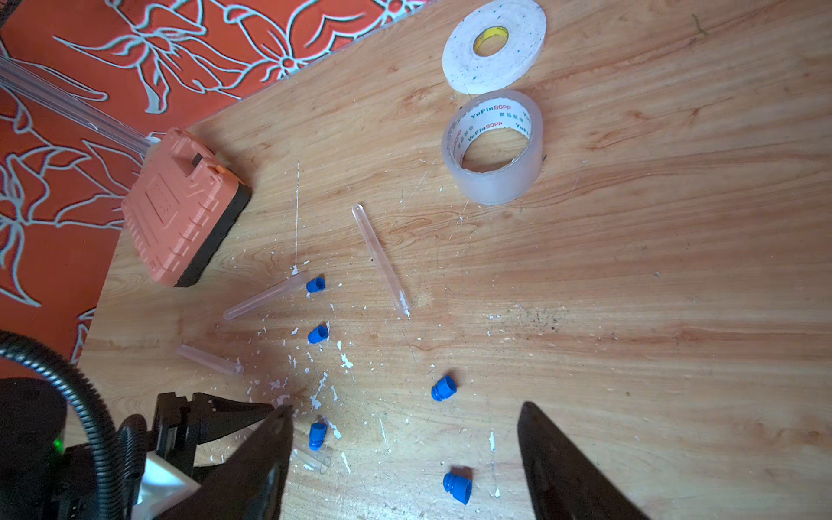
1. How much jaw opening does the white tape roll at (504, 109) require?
9.3 cm
